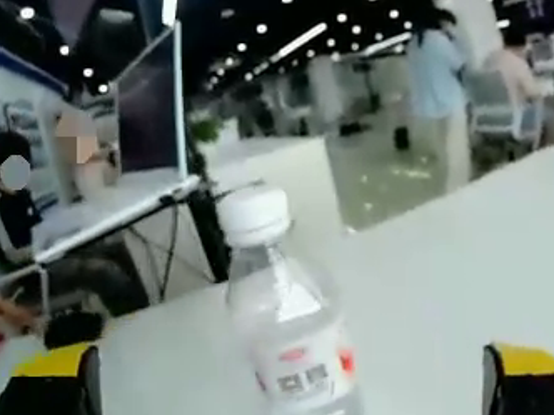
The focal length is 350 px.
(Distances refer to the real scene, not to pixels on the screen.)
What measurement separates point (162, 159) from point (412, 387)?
1.510 feet

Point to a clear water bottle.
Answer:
(294, 340)

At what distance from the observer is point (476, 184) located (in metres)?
0.59

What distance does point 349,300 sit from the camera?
36.3 cm

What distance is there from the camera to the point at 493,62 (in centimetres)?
208.6

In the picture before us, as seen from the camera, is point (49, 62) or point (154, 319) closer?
point (154, 319)

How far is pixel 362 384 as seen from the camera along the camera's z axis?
241 mm

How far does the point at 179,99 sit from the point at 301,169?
1427 mm

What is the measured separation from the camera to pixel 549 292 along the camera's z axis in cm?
25.3

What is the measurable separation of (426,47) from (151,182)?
7.886 ft

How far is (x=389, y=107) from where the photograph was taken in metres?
4.63

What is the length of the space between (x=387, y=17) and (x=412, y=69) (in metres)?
2.47

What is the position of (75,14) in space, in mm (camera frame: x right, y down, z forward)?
(-433, -406, 583)

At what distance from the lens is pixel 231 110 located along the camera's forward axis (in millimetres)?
4555

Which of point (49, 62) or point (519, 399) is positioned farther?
point (49, 62)

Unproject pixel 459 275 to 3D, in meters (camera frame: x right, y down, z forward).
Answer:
(0.195, 0.075, 0.340)

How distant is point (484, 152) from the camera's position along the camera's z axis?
2469 mm

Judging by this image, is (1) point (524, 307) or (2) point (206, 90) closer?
(1) point (524, 307)
